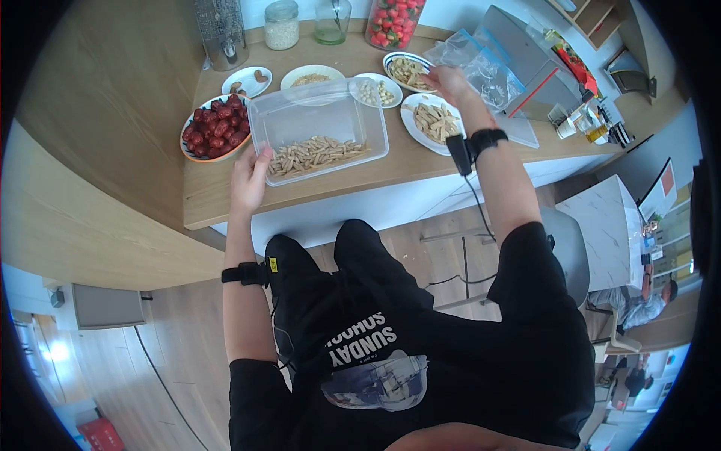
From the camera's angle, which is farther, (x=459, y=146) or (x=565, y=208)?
(x=565, y=208)

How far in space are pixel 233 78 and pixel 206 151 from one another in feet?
0.800

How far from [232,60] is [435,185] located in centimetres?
79.8

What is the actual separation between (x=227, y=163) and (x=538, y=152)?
1.019 metres

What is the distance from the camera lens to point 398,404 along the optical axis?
0.195m

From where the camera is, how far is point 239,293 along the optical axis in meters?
0.304

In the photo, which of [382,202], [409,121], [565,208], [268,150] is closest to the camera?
[268,150]

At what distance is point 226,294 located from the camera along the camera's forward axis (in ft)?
0.991

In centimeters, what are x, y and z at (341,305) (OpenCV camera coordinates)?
(-2.8, 17.4, 43.6)

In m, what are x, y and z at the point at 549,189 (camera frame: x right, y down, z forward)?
(1.936, -0.285, 1.700)

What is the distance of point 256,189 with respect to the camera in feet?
1.096

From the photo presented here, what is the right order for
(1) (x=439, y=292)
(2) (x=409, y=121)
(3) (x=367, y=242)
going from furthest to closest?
(1) (x=439, y=292), (3) (x=367, y=242), (2) (x=409, y=121)

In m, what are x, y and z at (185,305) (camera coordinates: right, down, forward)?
(-1.004, 0.517, 1.024)

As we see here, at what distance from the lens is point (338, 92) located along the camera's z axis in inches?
18.80

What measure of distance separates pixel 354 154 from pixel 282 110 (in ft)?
0.539

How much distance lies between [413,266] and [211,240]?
1.087 m

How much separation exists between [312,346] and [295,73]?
2.002ft

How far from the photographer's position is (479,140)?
12.35 inches

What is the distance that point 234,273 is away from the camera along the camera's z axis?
317 millimetres

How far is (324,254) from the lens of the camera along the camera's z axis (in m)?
1.230

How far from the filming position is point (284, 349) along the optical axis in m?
0.408

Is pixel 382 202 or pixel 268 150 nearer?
pixel 268 150
